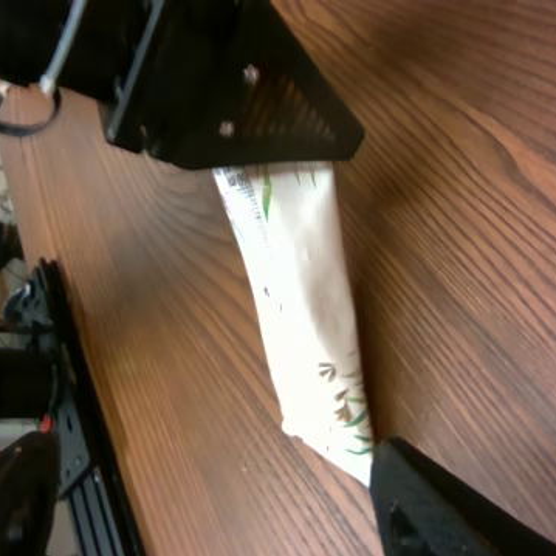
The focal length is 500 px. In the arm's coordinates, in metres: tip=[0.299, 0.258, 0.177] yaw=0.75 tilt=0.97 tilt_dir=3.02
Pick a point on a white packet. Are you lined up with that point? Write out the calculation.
White packet: pixel (279, 200)
Going straight down, the gripper lands at: (497, 432)
Gap right in the picture ~ -0.057 m
Gap up in the picture ~ 0.102 m
Picture right, in the arm's axes = (cos(yaw), sin(yaw)) = (cos(0.75), sin(0.75)) = (0.732, 0.682)
Picture up, in the arm's axes = (-sin(yaw), cos(yaw)) = (-0.682, 0.732)
Move = gap right * picture right + gap up * picture up = -0.057 * (0.732, 0.682) + 0.102 * (-0.682, 0.732) = (-0.111, 0.036) m
Target = tip + move = (0.299, 0.258) + (-0.111, 0.036) = (0.188, 0.294) m
Length of the move = sqrt((-0.111)**2 + 0.036**2) = 0.117 m
Lined up (within 0.02 m)? 0.117 >= 0.02, so no
